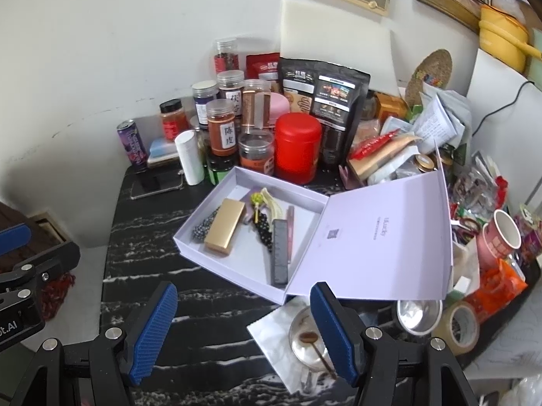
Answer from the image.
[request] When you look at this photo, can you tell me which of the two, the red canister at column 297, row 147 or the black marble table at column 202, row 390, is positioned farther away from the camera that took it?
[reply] The red canister.
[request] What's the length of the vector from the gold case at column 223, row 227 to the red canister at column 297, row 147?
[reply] 22.1 centimetres.
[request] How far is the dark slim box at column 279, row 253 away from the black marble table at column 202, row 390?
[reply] 26.4 centimetres.
